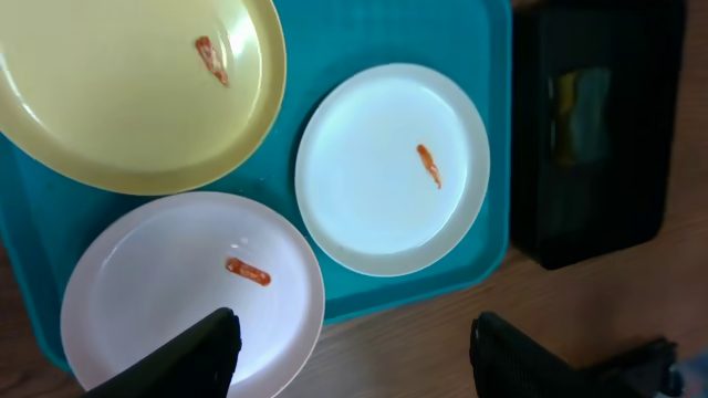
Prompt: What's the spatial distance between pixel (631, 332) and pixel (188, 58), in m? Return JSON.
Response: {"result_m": 0.636}

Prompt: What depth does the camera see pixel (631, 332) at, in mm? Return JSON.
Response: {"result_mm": 503}

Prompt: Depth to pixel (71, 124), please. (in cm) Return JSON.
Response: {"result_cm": 24.0}

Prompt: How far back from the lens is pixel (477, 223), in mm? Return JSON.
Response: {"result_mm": 376}

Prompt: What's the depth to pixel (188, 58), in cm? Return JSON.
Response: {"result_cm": 25.4}

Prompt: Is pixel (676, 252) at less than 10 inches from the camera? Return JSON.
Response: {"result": false}

